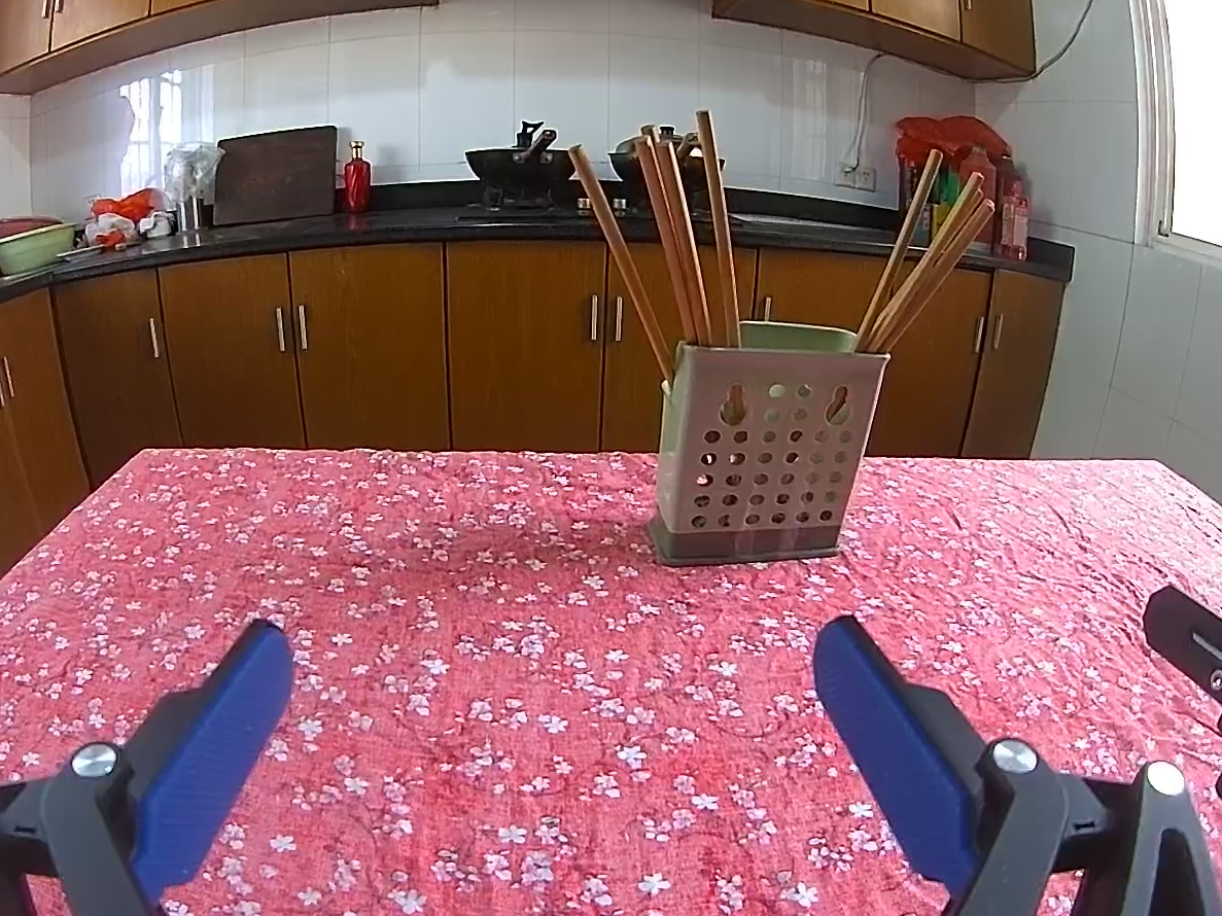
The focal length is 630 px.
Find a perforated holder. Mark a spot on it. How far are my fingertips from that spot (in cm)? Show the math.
Where the fingertips would meet: pixel (555, 617), depth ≈ 13.1 cm
Perforated holder: pixel (766, 423), depth ≈ 35.2 cm
Forward = object depth − fingertip depth = 35.2 − 13.1 = 22.1 cm
Right of the fingertips ≈ 12.2 cm
Down from the fingertips ≈ -5.1 cm
Distance = √(forward² + right² + down²) = √(22.1² + 12.2² + (-5.1)²) = 25.8 cm
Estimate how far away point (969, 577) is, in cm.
36.8
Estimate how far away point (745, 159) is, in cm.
186.3
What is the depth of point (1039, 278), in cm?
149.6
